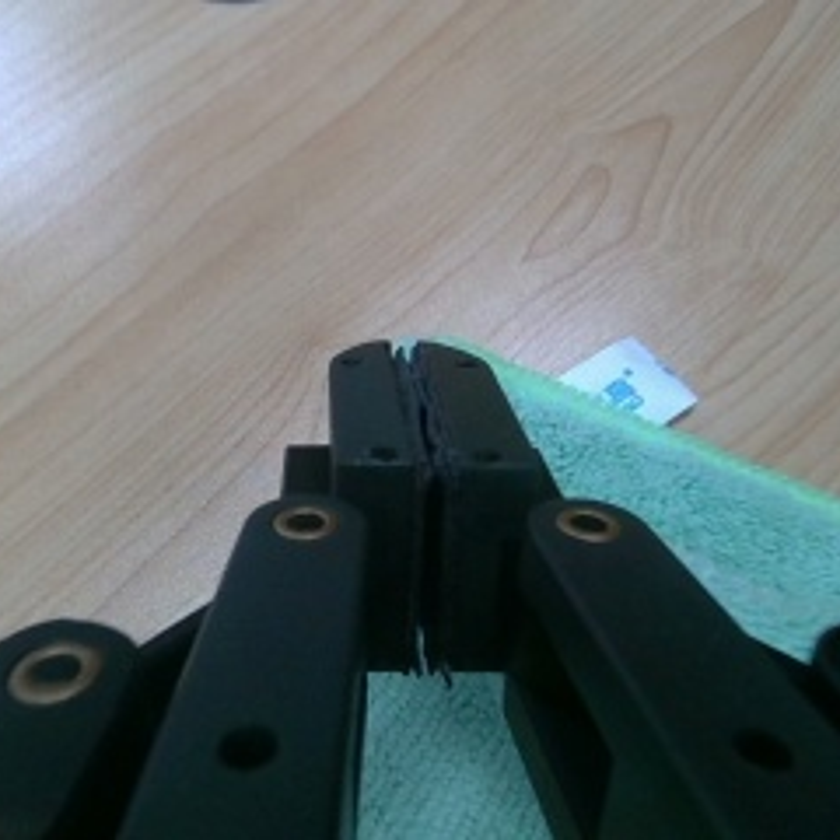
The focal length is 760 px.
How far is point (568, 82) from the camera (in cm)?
20.1
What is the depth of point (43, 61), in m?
0.208
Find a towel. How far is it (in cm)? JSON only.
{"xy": [803, 561], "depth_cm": 13.3}
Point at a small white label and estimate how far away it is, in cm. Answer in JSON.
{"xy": [624, 376], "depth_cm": 16.1}
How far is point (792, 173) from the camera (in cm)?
18.7
